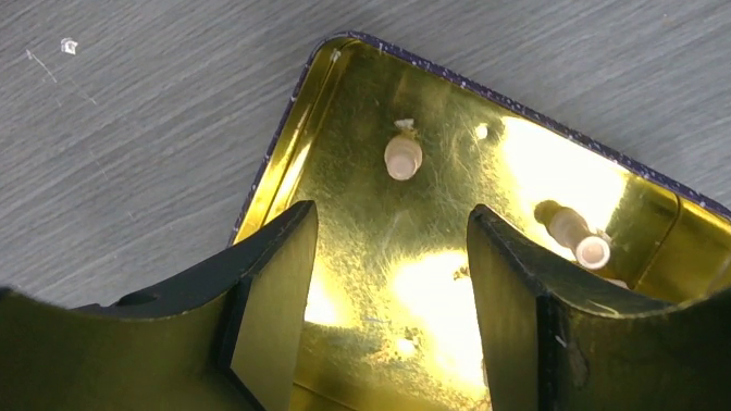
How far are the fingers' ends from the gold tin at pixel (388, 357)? The fingertips are 0.116 metres from the gold tin at pixel (388, 357).
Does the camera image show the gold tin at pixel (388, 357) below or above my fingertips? The gold tin at pixel (388, 357) appears below the fingertips in the camera image.
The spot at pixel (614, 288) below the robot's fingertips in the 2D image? Yes.
